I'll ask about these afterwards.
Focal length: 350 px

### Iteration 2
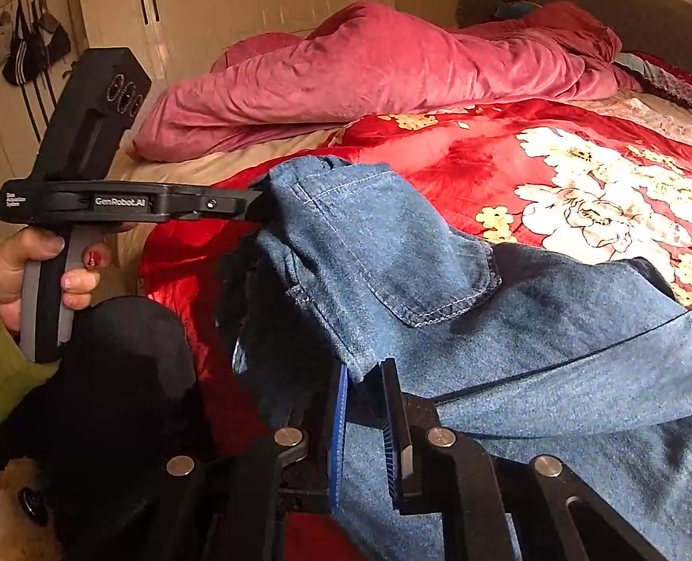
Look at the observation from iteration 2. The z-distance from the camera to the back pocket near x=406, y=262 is 15.5 cm.
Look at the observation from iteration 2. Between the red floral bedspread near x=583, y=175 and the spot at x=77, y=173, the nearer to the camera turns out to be the spot at x=77, y=173.

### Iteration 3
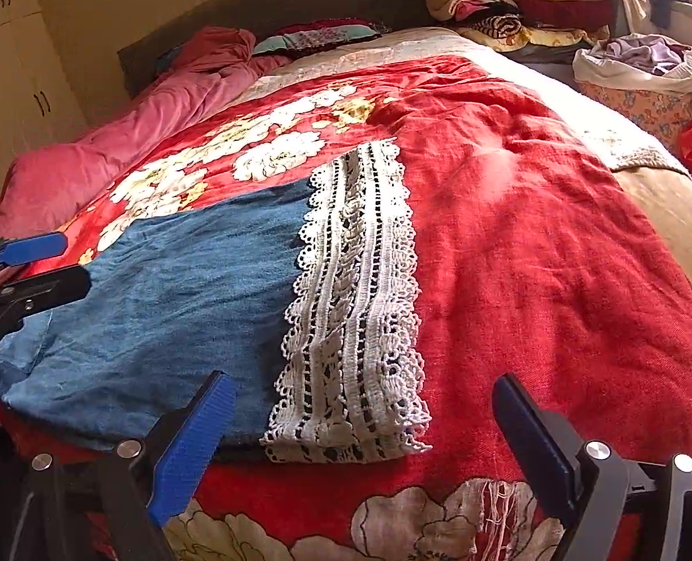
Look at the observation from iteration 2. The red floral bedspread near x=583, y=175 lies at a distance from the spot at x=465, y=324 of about 28.0 cm.
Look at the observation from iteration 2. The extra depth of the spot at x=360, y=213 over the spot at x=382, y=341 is 4.2 cm.

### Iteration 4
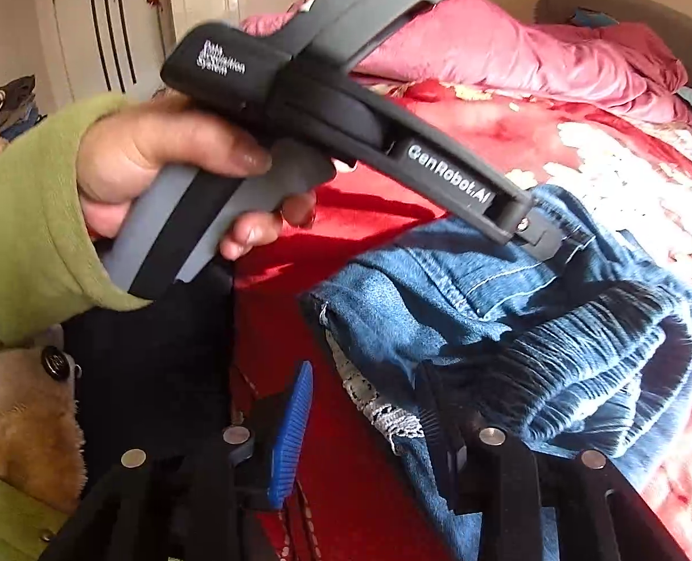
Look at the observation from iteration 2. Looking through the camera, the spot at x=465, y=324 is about 13.2 cm away.

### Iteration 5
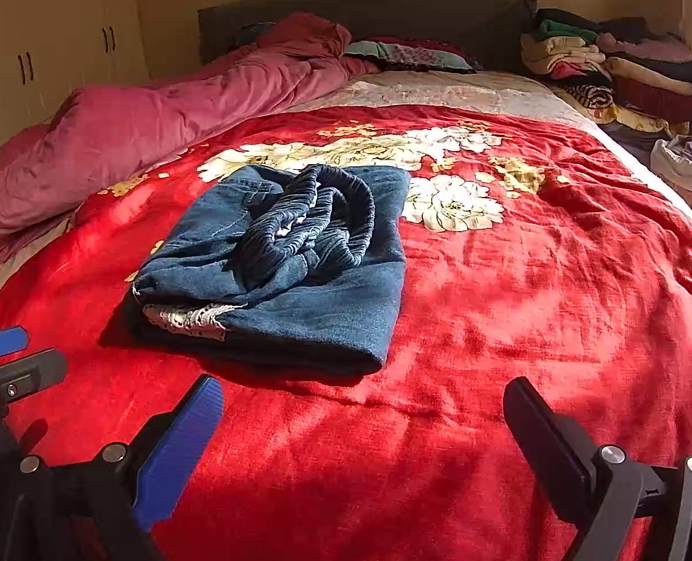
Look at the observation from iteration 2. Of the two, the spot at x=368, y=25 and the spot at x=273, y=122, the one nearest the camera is the spot at x=368, y=25.
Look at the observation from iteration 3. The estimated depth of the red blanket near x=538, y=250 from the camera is 17.0 cm.
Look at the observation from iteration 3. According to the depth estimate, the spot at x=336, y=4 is 151.3 cm from the camera.
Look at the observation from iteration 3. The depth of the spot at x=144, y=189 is 44.8 cm.
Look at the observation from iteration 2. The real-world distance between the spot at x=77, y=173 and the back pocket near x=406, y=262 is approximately 19.1 cm.
